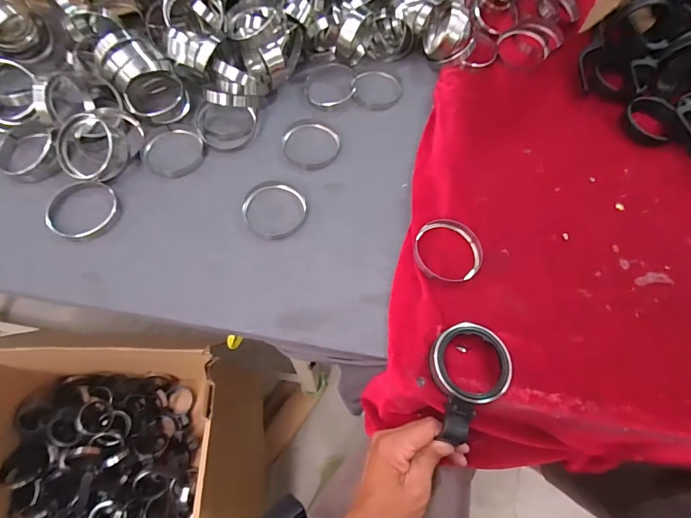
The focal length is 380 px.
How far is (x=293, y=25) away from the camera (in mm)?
470

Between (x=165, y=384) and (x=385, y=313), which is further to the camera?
(x=165, y=384)

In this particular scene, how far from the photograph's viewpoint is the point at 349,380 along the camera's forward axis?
56.6cm

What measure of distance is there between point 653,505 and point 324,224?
536 mm

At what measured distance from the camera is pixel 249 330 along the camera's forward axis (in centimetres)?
38.9

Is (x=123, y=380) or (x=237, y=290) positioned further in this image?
(x=123, y=380)

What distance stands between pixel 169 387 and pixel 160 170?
0.702 metres

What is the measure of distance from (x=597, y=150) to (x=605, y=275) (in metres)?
0.176

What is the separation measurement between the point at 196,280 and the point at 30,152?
10.77 inches

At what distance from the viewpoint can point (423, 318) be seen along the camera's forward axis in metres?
0.380

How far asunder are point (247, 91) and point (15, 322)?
106.8 centimetres

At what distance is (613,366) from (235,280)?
0.394 m

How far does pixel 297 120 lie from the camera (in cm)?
49.4

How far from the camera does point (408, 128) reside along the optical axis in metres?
0.499

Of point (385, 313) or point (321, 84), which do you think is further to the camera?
point (321, 84)

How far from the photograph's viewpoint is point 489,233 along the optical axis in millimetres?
424

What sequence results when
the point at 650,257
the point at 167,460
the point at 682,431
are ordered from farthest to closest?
the point at 167,460 → the point at 650,257 → the point at 682,431

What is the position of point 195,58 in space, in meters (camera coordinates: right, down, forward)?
(-0.180, -0.240, 0.458)

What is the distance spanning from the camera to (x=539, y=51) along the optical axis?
1.788 feet

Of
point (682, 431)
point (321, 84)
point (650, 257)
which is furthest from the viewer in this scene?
point (321, 84)

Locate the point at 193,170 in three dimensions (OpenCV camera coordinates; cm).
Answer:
(-18.4, -10.6, 46.1)

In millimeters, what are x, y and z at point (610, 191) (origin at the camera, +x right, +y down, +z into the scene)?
(319, -82, 460)

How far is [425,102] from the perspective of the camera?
0.516 m
